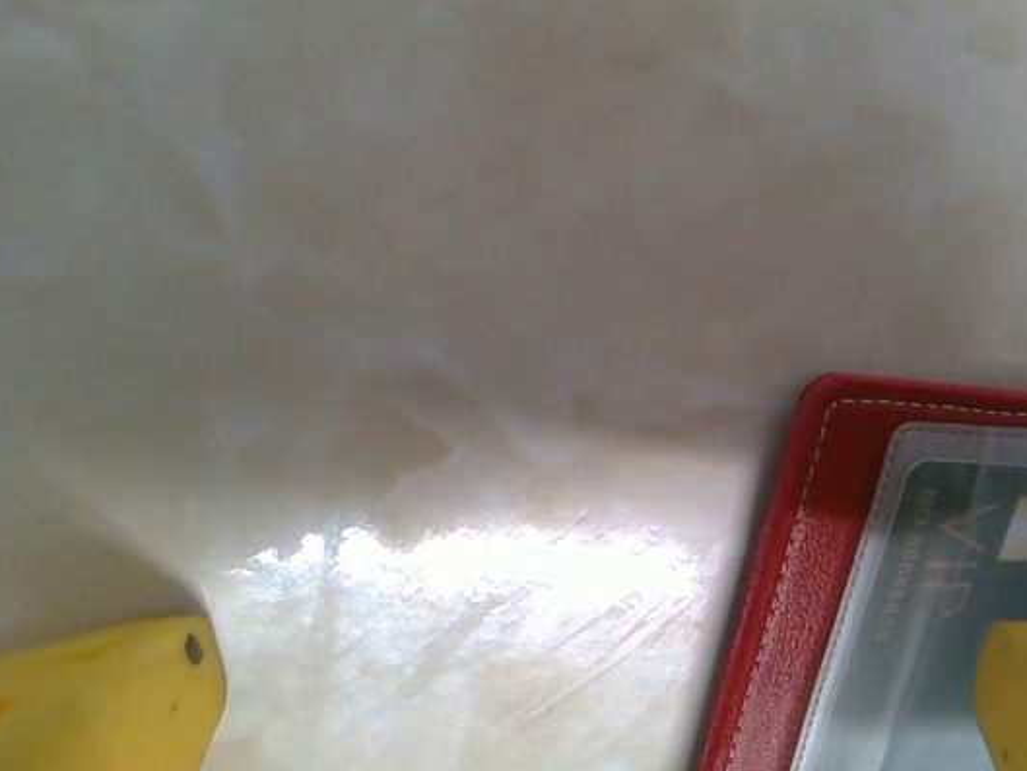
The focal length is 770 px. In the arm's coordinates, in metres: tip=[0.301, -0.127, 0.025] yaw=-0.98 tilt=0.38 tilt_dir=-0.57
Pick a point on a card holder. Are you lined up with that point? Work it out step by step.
Card holder: pixel (864, 432)
Going straight down, the gripper lands at: (563, 593)
Error right in the picture ~ 0.043 m
Error up in the picture ~ 0.021 m
Picture right, in the arm's axes = (cos(yaw), sin(yaw)) = (cos(-0.98), sin(-0.98)) = (0.557, -0.830)
Picture up, in the arm's axes = (-sin(yaw), cos(yaw)) = (0.830, 0.557)
Move = error right * picture right + error up * picture up = 0.043 * (0.557, -0.830) + 0.021 * (0.830, 0.557) = (0.041, -0.024) m
Target = tip + move = (0.301, -0.127) + (0.041, -0.024) = (0.342, -0.151) m
Length of the move = sqrt(0.041**2 + (-0.024)**2) = 0.048 m
Lined up (within 0.02 m)? 0.048 >= 0.02, so no
